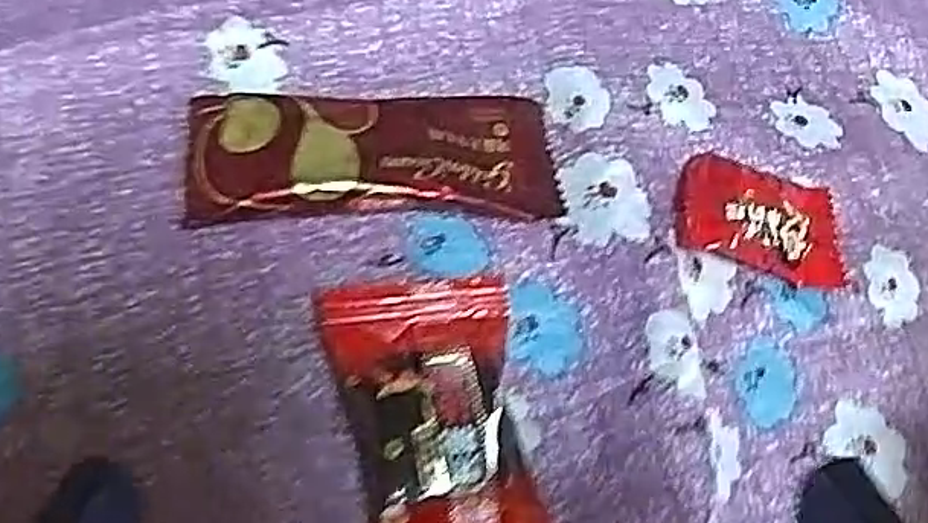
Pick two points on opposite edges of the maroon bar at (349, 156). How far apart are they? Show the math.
Physical size ≈ 8.4 cm
Endpoints: (185, 159), (550, 154)
Size in pixels = √((550 - 185)² + (159 - 154)²) = 365 px
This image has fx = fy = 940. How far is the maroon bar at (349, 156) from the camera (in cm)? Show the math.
Distance from the camera = focal length · physical size / size in pixels = 940 · 8.4 / 365 = 21.6 cm
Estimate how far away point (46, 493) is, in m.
0.165
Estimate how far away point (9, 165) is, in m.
0.198
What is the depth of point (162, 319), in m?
0.188
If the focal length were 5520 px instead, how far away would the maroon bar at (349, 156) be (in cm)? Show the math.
Distance from the camera = focal length · physical size / size in pixels = 5520 · 8.4 / 365 = 127.0 cm
